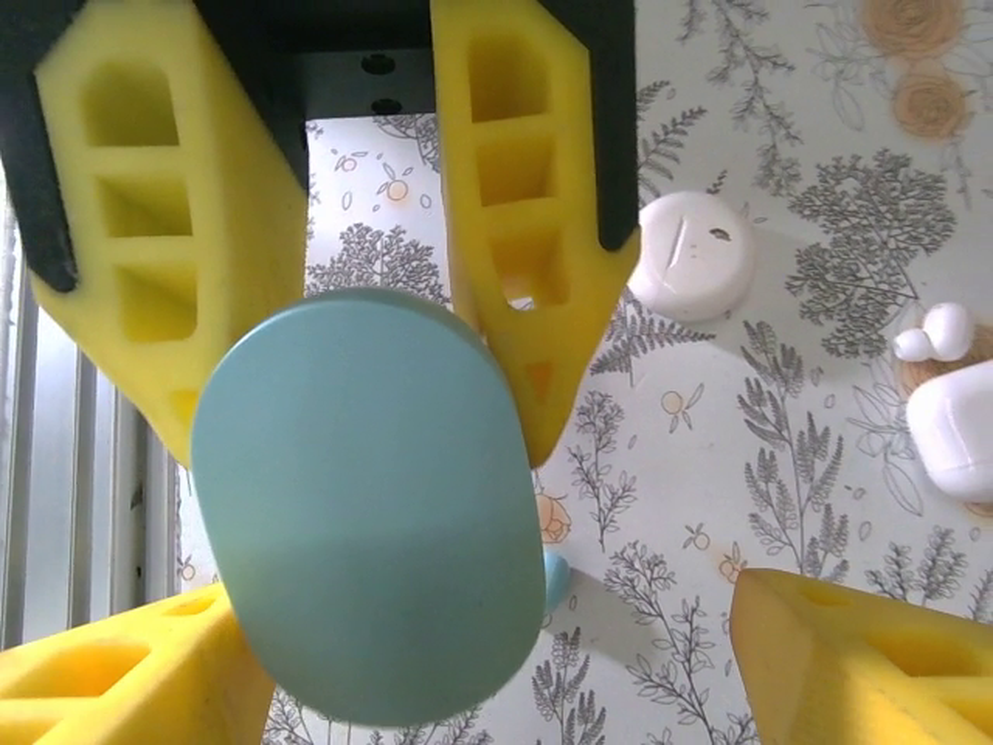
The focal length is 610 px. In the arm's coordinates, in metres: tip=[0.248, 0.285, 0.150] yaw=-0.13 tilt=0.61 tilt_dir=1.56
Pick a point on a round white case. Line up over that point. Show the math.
Round white case: pixel (694, 256)
Spot straight below the gripper: (508, 603)
Offset right in the picture ≈ 0.060 m
Offset up in the picture ≈ 0.097 m
Picture right, in the arm's axes = (cos(yaw), sin(yaw)) = (cos(-0.13), sin(-0.13)) = (0.992, -0.130)
Picture up, in the arm's axes = (-sin(yaw), cos(yaw)) = (0.130, 0.992)
Move = offset right × picture right + offset up × picture up = 0.060 × (0.992, -0.130) + 0.097 × (0.130, 0.992) = (0.072, 0.088) m
Target = tip + move = (0.248, 0.285) + (0.072, 0.088) = (0.320, 0.373) m
Distance to move = √(0.072² + 0.088²) = 0.114 m
Lined up already (within 0.02 m)? 0.114 ≥ 0.02, so no
